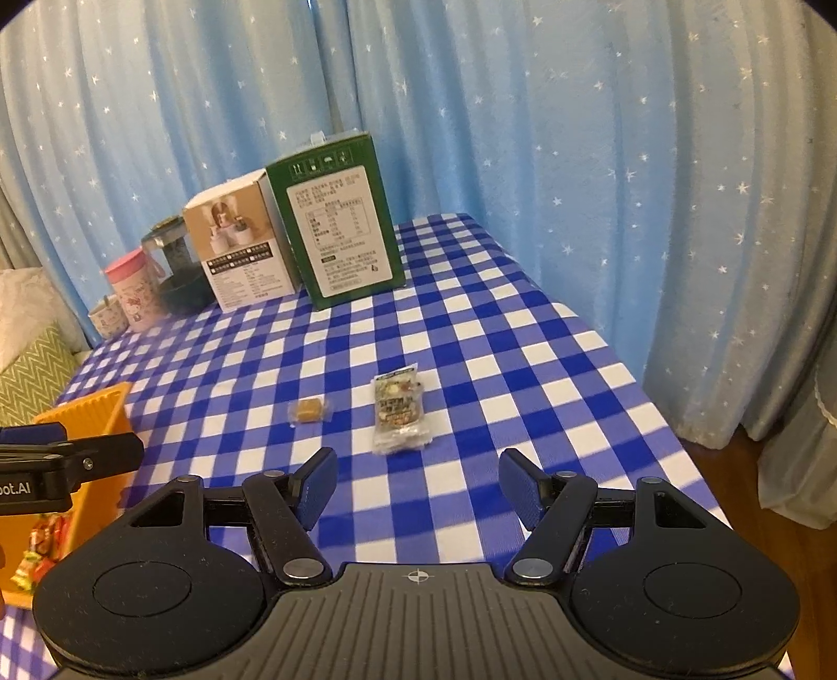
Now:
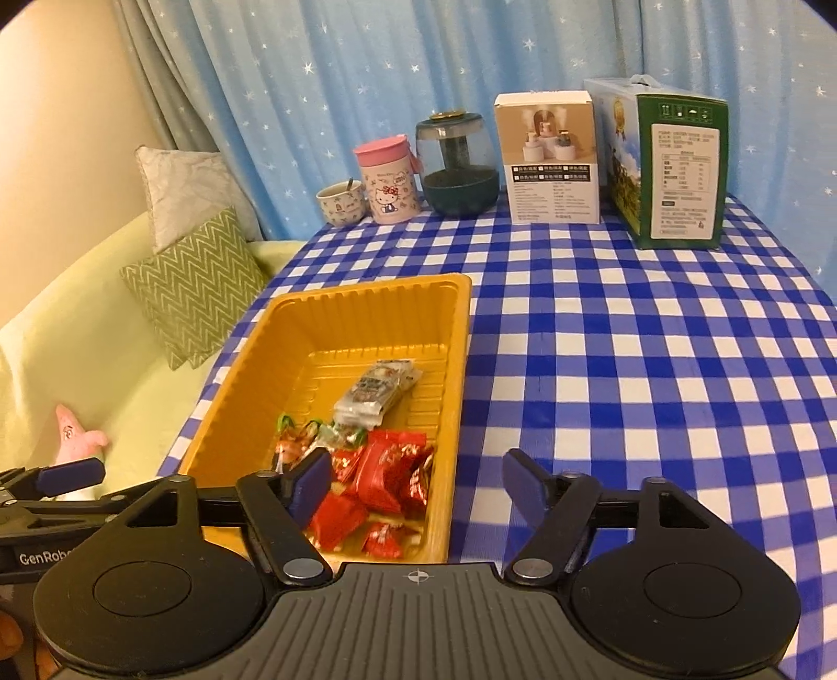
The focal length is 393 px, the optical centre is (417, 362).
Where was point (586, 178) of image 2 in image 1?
[269, 255]
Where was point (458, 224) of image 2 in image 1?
[185, 322]
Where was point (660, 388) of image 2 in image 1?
[273, 454]
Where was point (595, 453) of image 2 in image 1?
hidden
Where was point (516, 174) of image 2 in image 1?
[211, 267]
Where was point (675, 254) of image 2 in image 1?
[352, 306]
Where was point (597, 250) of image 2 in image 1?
[276, 323]
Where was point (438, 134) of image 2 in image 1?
[156, 243]
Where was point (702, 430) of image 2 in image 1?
hidden
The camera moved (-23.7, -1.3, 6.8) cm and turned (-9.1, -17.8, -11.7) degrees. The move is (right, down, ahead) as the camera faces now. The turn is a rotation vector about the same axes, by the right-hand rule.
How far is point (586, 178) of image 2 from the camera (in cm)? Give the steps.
Match in image 1: (269, 255)
Lens distortion: too large to triangulate
Depth: about 45.8 cm
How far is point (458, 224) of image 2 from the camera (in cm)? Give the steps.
Match in image 1: (185, 322)
Lens distortion: too large to triangulate
Depth: about 57.9 cm
